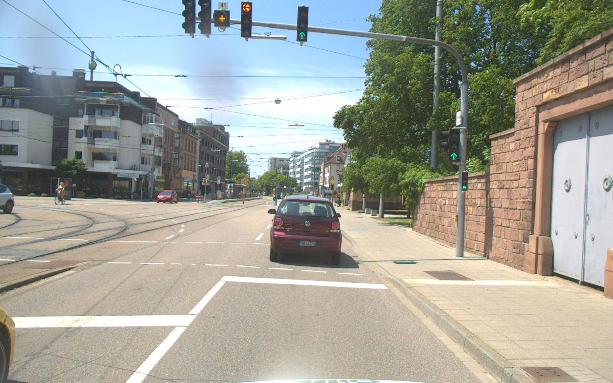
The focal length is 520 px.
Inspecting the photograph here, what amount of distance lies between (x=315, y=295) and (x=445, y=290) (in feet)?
6.70

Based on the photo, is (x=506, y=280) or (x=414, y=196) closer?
(x=506, y=280)

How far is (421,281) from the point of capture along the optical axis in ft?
29.8

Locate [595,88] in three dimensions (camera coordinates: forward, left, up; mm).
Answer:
(8470, -4663, 1568)

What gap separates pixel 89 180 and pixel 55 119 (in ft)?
29.3

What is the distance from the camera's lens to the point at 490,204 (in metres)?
13.0

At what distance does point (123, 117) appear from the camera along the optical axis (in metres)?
68.8

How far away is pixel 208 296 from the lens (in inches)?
293

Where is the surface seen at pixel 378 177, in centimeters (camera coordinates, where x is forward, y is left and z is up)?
(3739, -484, 74)

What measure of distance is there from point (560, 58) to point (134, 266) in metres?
9.00

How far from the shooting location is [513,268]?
35.7ft

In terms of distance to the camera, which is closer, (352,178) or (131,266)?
(131,266)

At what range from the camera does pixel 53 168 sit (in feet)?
215

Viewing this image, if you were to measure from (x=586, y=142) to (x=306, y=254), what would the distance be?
18.7 ft

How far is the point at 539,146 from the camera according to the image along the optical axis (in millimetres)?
10418

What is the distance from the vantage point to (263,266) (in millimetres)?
10728

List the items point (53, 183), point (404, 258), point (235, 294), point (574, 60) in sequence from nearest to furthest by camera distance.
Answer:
point (235, 294) < point (574, 60) < point (404, 258) < point (53, 183)

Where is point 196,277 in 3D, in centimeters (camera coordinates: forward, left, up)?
(903, 202, -149)

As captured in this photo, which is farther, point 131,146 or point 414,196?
point 131,146

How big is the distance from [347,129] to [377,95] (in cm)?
354

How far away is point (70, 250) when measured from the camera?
43.3 feet

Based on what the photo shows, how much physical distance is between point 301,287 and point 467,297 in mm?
2629

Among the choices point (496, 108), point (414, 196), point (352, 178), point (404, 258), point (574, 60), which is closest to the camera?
point (574, 60)
